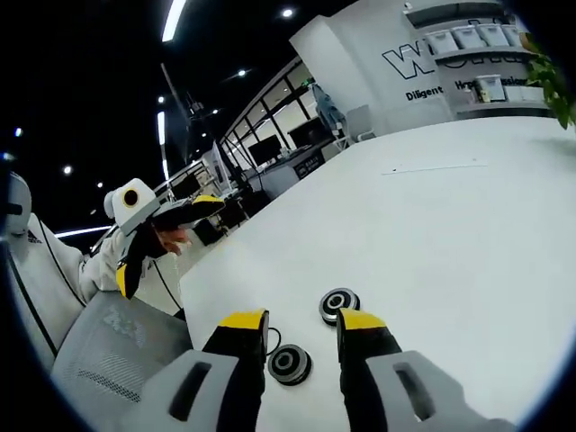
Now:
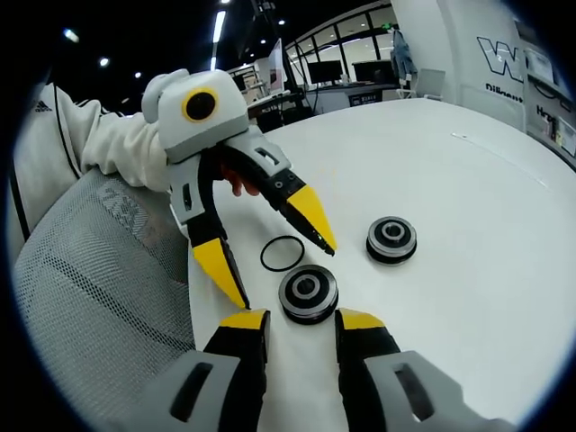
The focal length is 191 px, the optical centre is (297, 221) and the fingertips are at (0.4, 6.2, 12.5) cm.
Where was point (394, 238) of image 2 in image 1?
[337, 306]
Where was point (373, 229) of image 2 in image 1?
[322, 306]
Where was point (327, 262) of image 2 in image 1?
[298, 339]
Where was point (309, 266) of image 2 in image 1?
[283, 346]
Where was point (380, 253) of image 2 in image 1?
[331, 321]
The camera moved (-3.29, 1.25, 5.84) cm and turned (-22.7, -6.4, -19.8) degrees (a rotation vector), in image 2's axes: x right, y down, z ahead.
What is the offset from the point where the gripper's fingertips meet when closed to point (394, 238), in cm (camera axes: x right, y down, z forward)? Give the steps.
In image 1: (337, 306)
Lens distortion: too large to triangulate
Estimated depth ≈ 13.3 cm
Right of the camera ≈ 7.5 cm
Down from the camera ≈ 1.3 cm
From the fingertips = (right, down, depth) - fingertips = (7.5, 1.3, 13.3) - (0.4, 6.2, 12.5) = (7.1, -4.9, 0.8) cm
Between the fingers? no
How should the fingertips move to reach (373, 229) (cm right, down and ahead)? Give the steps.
In image 1: (322, 306)
Lens distortion: too large to triangulate
Estimated depth ≈ 14.8 cm
Right of the camera ≈ 6.2 cm
Down from the camera ≈ 0.7 cm
From the fingertips = (right, down, depth) - fingertips = (6.2, 0.7, 14.8) - (0.4, 6.2, 12.5) = (5.8, -5.5, 2.3) cm
Between the fingers? no
